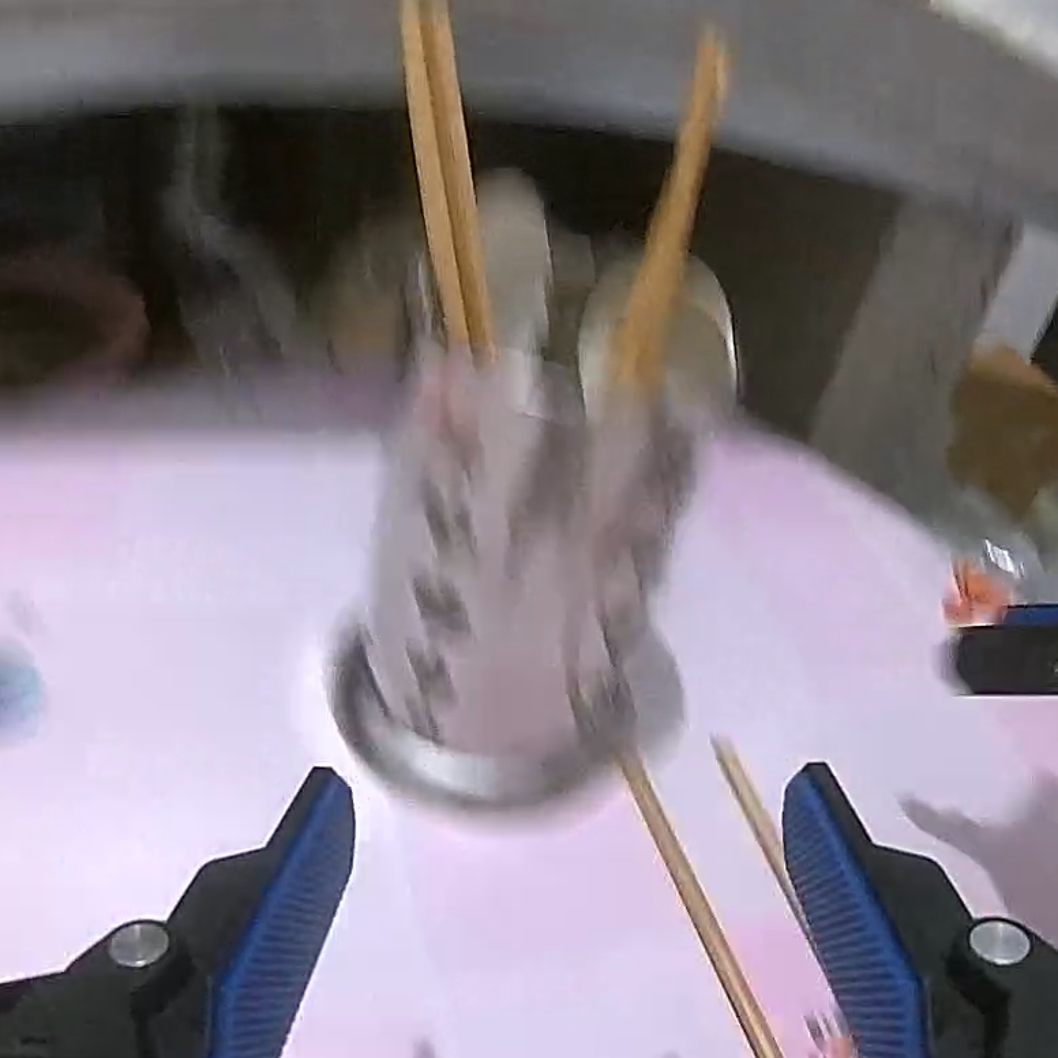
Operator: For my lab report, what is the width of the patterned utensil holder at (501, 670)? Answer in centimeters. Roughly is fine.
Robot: 9 centimetres.
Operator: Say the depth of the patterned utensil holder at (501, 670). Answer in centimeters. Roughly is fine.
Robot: 25 centimetres.
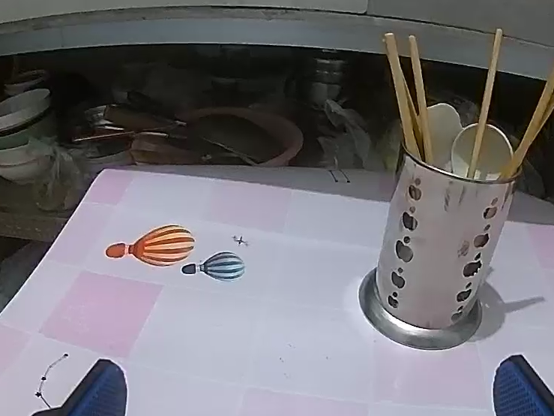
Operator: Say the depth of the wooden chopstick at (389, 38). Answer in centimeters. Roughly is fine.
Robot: 30 centimetres.
